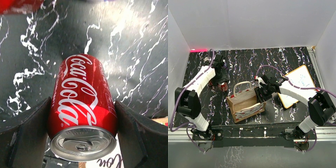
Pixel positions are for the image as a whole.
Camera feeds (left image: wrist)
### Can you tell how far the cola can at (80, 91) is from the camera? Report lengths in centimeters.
The cola can at (80, 91) sits about 11.5 centimeters away.

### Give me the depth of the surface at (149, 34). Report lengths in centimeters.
Its depth is about 21.6 centimeters.

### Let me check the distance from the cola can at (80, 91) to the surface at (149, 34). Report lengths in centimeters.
My estimate is 17.0 centimeters.

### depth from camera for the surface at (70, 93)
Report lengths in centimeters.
Maybe 11.4 centimeters.

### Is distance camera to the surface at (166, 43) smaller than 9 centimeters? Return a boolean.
False

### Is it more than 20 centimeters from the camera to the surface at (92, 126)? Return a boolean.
False

